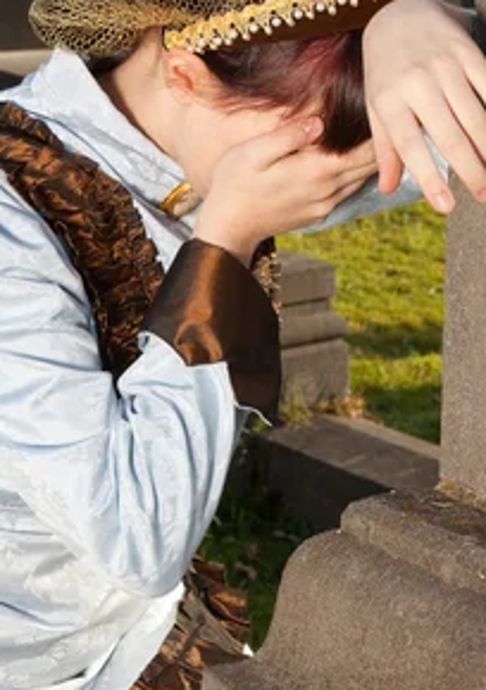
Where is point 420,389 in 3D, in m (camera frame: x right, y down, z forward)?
(0.63, 0.15, 6.37)

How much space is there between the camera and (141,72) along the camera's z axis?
2.03 meters

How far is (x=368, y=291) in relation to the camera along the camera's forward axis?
25.2ft

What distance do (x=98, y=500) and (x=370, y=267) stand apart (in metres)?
6.49

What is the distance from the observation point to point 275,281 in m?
2.10

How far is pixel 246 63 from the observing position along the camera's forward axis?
5.87 feet

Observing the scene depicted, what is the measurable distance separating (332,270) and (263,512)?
884mm

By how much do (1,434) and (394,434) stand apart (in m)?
3.63

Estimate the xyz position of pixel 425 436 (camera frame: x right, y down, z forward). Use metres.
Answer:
(0.59, 0.30, 5.86)

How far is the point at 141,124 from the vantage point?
2.03 metres

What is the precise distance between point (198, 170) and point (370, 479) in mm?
3029

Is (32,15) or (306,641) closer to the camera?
(306,641)

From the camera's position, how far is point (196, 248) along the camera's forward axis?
5.76 feet

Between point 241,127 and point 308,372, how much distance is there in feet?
12.3

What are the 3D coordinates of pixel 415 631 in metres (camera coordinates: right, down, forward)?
(0.15, 0.24, 1.53)

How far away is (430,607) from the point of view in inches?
60.4

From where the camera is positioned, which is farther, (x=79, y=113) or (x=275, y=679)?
(x=79, y=113)

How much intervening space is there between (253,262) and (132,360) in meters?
0.17

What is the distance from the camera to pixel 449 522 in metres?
1.62

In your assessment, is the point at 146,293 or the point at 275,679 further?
the point at 146,293

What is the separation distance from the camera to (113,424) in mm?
1695
